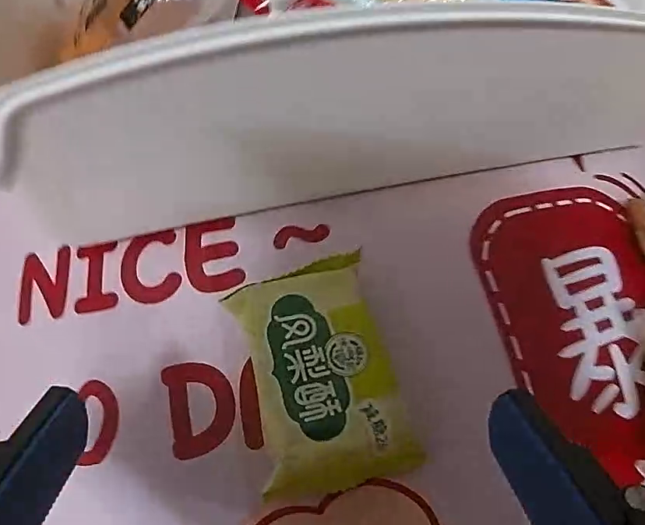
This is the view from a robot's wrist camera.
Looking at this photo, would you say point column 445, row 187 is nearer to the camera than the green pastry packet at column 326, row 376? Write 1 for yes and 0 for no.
0
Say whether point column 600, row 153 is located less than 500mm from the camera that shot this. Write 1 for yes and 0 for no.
1
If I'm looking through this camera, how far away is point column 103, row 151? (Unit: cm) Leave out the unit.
12.4
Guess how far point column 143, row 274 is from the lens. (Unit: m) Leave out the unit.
0.169
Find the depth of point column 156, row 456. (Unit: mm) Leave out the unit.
138
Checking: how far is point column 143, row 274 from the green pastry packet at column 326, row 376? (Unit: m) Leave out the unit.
0.080
